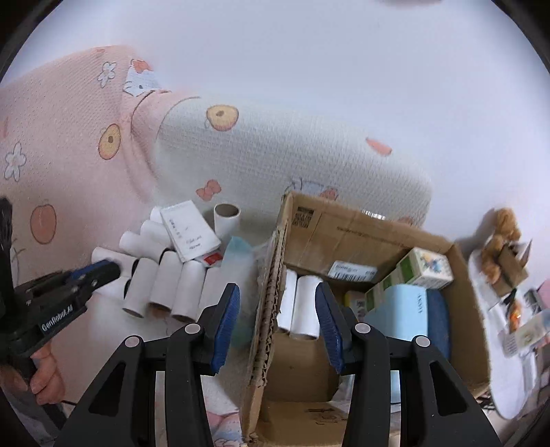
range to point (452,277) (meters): 0.231
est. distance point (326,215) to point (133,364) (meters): 0.235
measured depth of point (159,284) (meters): 0.293
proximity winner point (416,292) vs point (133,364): point (133,364)
